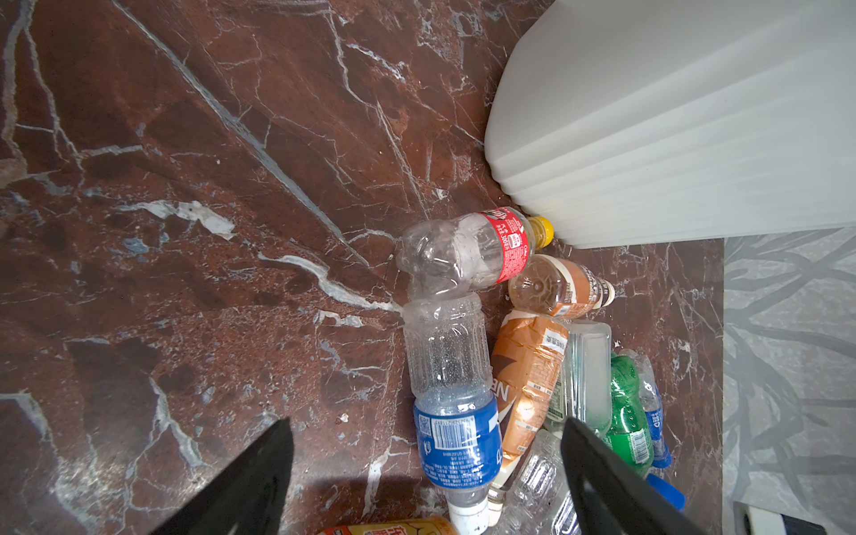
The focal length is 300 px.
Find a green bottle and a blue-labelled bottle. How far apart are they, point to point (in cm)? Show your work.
Green bottle: pixel (628, 437), depth ≈ 31.5 cm
Blue-labelled bottle: pixel (459, 439), depth ≈ 20.1 cm
Gap across the image ≈ 20.0 cm
Depth gap = 31.5 - 20.1 = 11.4 cm
Distance = √(gap across the image² + depth gap²) = √(20.0² + 11.4²) = 23.0 cm
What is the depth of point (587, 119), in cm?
20.9
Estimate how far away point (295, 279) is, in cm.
21.2
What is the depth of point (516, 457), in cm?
25.0
